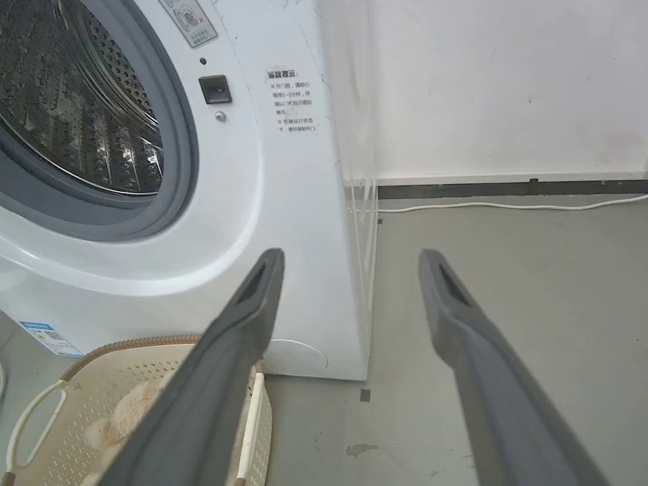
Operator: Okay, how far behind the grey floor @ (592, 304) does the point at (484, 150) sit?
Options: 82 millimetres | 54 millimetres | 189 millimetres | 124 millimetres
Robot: 189 millimetres
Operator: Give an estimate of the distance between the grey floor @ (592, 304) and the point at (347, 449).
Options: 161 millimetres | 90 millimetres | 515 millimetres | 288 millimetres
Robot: 515 millimetres
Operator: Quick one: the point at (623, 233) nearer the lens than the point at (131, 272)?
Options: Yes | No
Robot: No
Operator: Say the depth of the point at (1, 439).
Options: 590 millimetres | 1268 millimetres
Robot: 590 millimetres
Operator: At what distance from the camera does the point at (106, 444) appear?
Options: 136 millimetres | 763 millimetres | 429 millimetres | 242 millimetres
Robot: 429 millimetres
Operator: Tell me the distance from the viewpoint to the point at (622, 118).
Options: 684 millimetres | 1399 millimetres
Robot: 684 millimetres
